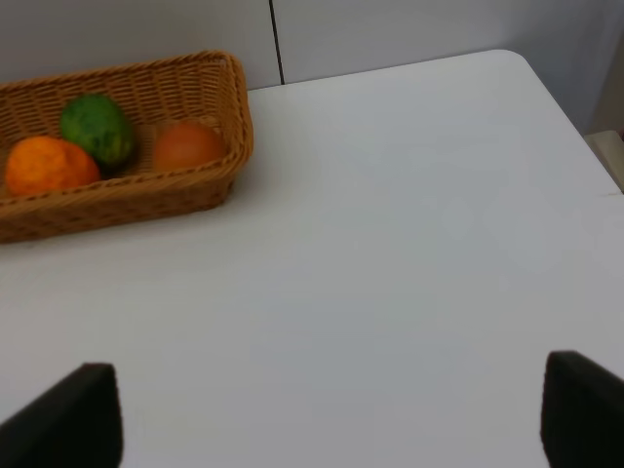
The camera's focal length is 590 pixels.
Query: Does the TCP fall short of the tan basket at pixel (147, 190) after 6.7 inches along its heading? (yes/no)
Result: yes
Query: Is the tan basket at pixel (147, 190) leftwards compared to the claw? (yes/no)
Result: yes
